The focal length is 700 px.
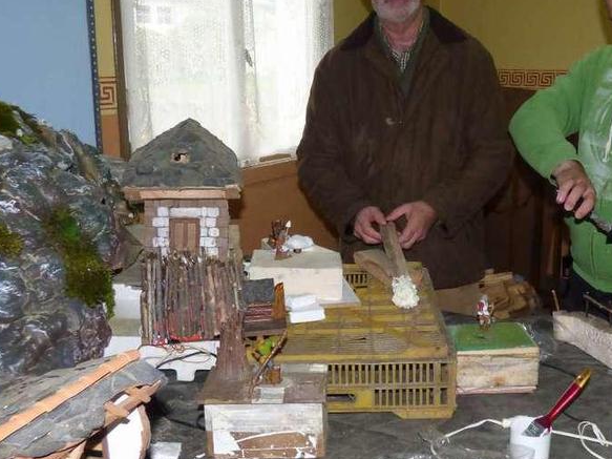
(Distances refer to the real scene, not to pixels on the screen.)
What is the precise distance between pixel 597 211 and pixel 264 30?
2.73m

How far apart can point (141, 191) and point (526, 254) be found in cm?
408

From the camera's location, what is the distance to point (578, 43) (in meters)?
5.47

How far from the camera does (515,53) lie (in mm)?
5843

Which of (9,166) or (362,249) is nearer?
(9,166)

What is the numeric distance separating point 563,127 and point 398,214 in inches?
29.6

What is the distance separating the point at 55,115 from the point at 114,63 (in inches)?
17.0

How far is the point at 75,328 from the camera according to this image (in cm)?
224

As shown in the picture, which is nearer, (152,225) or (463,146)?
(152,225)

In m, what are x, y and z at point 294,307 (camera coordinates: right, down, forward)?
(-0.03, 0.24, 2.23)

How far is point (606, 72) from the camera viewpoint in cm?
251

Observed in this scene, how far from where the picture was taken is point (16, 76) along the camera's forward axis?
311 centimetres

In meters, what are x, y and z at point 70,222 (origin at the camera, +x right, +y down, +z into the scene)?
(-0.78, -0.02, 2.40)

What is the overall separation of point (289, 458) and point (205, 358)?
56cm

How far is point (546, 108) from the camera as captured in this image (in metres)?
2.67

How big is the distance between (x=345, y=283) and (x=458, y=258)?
38.0 inches

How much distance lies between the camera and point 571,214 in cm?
256

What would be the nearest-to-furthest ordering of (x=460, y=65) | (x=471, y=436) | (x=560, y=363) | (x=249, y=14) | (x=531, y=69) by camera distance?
(x=471, y=436) → (x=560, y=363) → (x=460, y=65) → (x=249, y=14) → (x=531, y=69)

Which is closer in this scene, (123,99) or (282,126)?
(123,99)

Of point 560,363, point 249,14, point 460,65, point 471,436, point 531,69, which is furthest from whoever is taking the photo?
point 531,69

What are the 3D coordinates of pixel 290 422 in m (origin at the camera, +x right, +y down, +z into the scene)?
(-0.04, 0.49, 1.79)

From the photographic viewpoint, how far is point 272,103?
4.69 m

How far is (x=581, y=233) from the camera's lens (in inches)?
98.6
